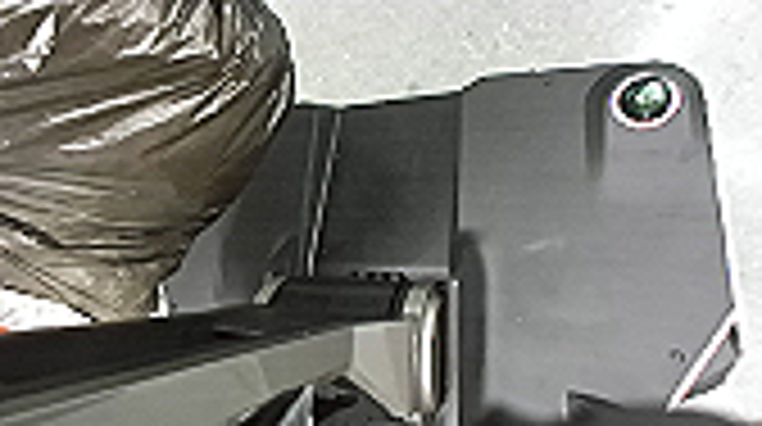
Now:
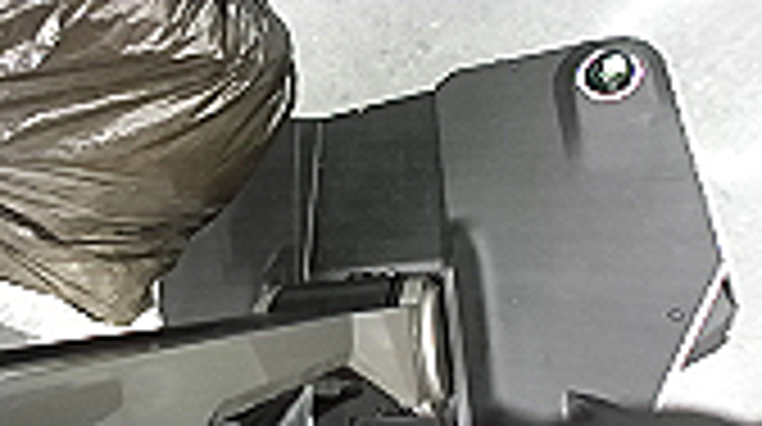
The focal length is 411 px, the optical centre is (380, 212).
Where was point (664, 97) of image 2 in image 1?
[698, 132]
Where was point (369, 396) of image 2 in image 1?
[363, 405]
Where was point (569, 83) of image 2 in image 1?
[601, 104]
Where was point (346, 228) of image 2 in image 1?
[354, 222]
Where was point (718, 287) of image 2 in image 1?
[724, 336]
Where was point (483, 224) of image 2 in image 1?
[493, 240]
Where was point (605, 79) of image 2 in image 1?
[640, 105]
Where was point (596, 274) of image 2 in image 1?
[602, 304]
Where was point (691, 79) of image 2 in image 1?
[725, 105]
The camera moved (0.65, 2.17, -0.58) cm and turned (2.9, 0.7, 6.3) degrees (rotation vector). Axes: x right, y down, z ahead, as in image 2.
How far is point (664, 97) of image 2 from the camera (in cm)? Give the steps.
In image 1: (698, 132)
Lens distortion: small
Corrected for the turn = (698, 132) rotated by (-2.9, -0.7, -6.3) degrees = (677, 121)
Disparity in y = 121 - 97 = 24 px
Pixels from centre = 121 - 212 = -91 px
Depth = (focal length · move down - pixels from centre · move ahead) / disparity = (411 · 2.17 - (-91) · (-0.58)) / 24 = (891.87 - 52.78) / 24 = 839.09 / 24 = 35.0 cm
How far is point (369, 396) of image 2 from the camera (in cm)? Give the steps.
In image 1: (363, 405)
Lens distortion: small
Corrected for the turn = (363, 405) rotated by (-2.9, -0.7, -6.3) degrees = (380, 432)
Disparity in y = 432 - 396 = 36 px
Pixels from centre = 432 - 212 = 220 px
Depth = (focal length · move down - pixels from centre · move ahead) / disparity = (411 · 2.17 - 220 · (-0.58)) / 36 = (891.87 - (-127.6)) / 36 = 1019.47 / 36 = 28.3 cm
